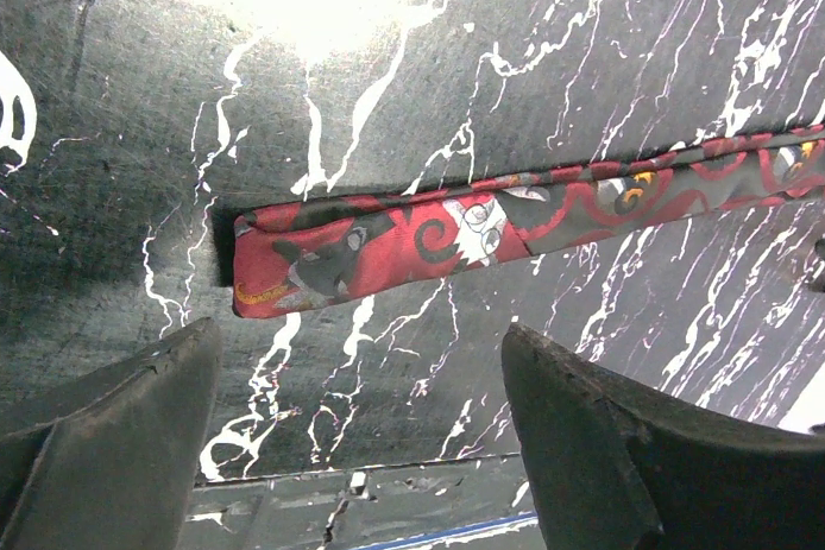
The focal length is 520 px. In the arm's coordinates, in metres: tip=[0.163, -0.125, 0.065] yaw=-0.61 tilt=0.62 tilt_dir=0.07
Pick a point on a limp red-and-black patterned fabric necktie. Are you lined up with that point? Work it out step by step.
Limp red-and-black patterned fabric necktie: pixel (337, 248)
Spot straight below the gripper: (312, 280)
Error right in the image ≈ 0.010 m
Error up in the image ≈ 0.010 m
Image right, in the arm's axes = (cos(yaw), sin(yaw)) = (cos(-0.61), sin(-0.61)) = (0.820, -0.573)
Image up, in the arm's axes = (-sin(yaw), cos(yaw)) = (0.573, 0.820)
Move = error right × image right + error up × image up = 0.010 × (0.820, -0.573) + 0.010 × (0.573, 0.820) = (0.014, 0.002) m
Goal = tip + move = (0.163, -0.125) + (0.014, 0.002) = (0.177, -0.123) m
Length of the move = √(0.014² + 0.002²) = 0.014 m
Lined up (within 0.02 m)? 0.014 < 0.02, so yes
